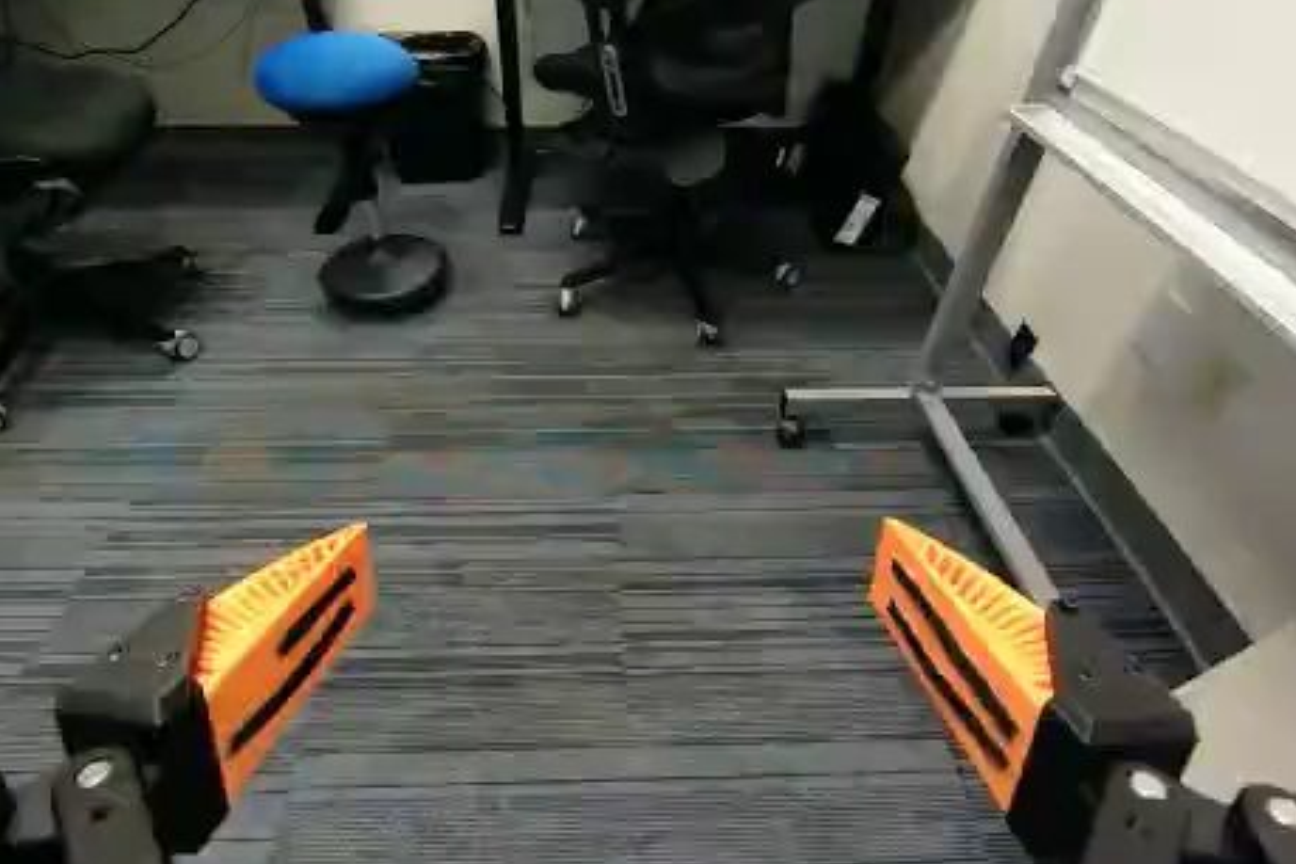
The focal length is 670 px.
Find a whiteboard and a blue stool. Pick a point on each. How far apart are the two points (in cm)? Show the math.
Whiteboard: at (1288, 26), depth ≈ 61.0 cm
Blue stool: at (334, 77), depth ≈ 129.2 cm
Difference in the image plane ≈ 118.5 cm
Depth difference = 129.2 - 61.0 = 68.2 cm
Straight-line distance = √(difference in the image plane² + depth difference²) = √(118.5² + 68.2²) = 136.7 cm
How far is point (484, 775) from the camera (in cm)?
90.0
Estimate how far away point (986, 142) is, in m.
1.58
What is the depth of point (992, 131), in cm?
155.9
